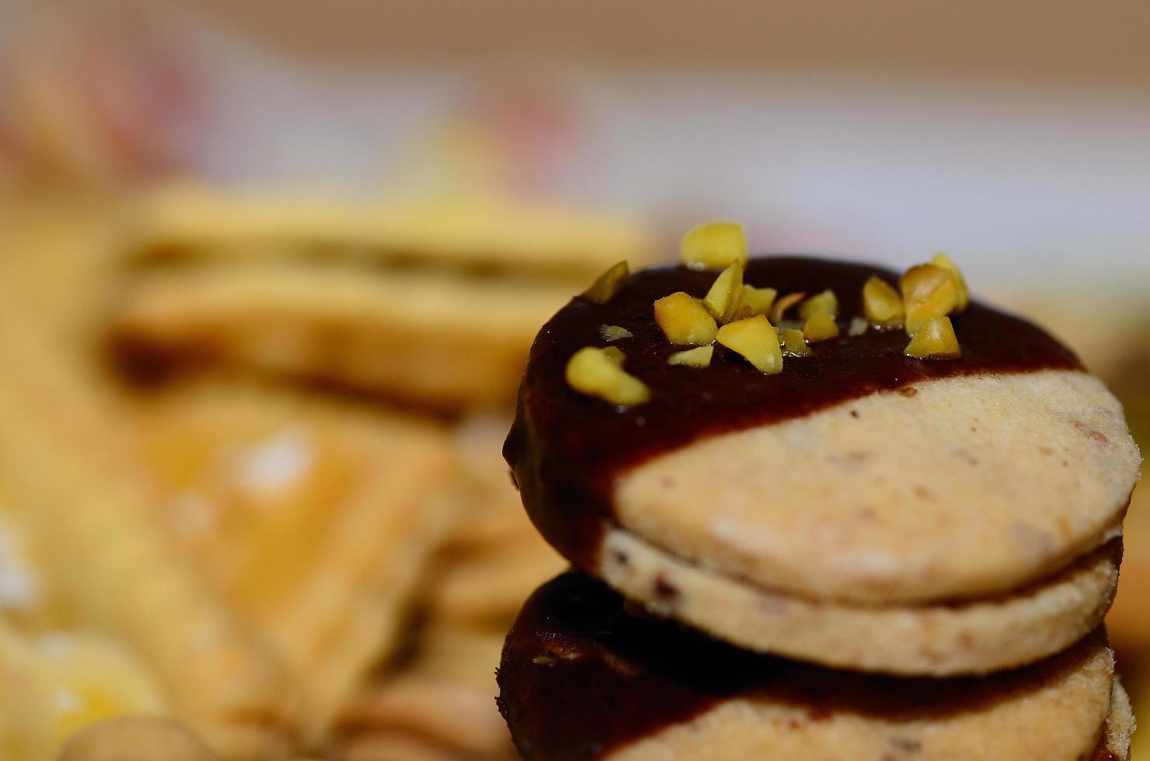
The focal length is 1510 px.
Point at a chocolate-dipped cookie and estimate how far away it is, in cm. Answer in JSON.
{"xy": [827, 462], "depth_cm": 10.9}
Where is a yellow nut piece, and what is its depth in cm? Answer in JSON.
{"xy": [605, 377], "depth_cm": 10.9}
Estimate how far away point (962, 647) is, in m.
0.10
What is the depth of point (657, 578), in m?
0.10
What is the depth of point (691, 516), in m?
0.10
